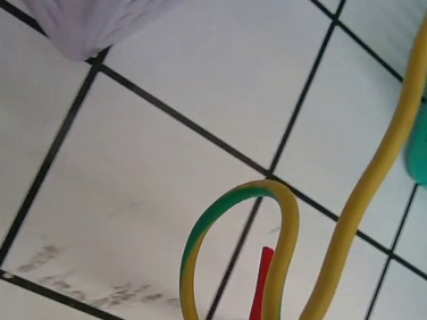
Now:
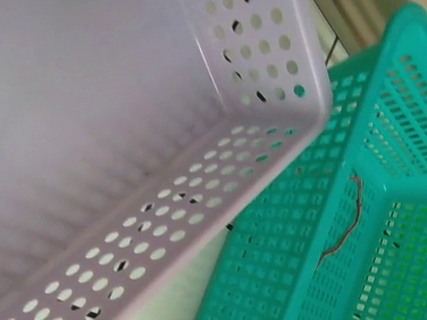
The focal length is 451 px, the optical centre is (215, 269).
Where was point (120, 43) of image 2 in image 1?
out of view
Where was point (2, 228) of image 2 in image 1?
out of view
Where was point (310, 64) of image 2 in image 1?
out of view
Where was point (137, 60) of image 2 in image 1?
out of view
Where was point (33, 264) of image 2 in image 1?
out of view
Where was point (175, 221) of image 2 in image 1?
out of view
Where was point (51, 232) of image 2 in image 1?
out of view
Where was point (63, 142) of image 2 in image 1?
out of view
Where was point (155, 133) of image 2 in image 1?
out of view
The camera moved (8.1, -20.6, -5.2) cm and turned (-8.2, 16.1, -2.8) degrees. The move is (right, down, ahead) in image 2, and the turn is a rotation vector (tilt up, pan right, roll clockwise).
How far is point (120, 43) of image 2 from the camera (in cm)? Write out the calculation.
Same point in image 1: out of view, so can't triangulate
Depth ≈ 26.1 cm
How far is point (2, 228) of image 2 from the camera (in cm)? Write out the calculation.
Same point in image 1: out of view, so can't triangulate
Depth ≈ 23.9 cm
